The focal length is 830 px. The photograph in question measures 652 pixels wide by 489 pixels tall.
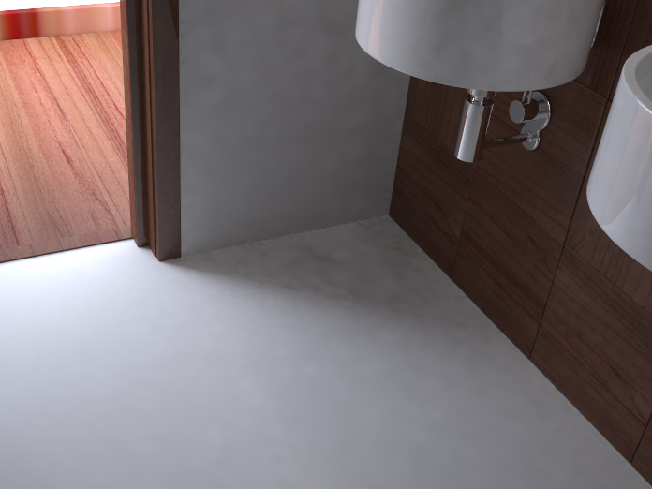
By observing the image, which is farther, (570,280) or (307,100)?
(307,100)

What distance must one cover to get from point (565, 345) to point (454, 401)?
259mm

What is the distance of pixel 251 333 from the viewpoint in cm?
187

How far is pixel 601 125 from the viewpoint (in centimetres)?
155

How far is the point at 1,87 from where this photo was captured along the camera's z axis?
2.78m

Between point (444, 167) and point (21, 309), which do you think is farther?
point (444, 167)

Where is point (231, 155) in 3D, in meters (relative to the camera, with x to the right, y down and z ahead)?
(-0.23, -0.21, 1.98)

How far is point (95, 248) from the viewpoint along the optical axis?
81.9 inches

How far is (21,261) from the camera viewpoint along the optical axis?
2.01m

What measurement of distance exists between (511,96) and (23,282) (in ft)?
3.90

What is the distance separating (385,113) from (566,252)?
64cm

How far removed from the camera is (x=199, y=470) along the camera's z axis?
1540 mm

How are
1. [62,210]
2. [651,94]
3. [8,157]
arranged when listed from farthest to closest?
[8,157] > [62,210] > [651,94]

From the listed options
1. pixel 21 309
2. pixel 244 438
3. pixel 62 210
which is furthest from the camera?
pixel 62 210

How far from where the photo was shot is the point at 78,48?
312 centimetres

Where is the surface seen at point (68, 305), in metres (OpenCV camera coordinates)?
(-0.59, 0.14, 1.89)

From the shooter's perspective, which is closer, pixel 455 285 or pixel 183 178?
pixel 183 178

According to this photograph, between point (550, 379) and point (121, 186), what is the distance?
4.13ft

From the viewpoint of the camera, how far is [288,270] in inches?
81.8

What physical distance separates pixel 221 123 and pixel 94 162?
67cm

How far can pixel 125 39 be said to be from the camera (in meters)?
1.81

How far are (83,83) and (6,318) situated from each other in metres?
1.27

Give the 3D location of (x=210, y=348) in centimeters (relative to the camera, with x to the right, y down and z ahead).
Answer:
(-25, 23, 182)
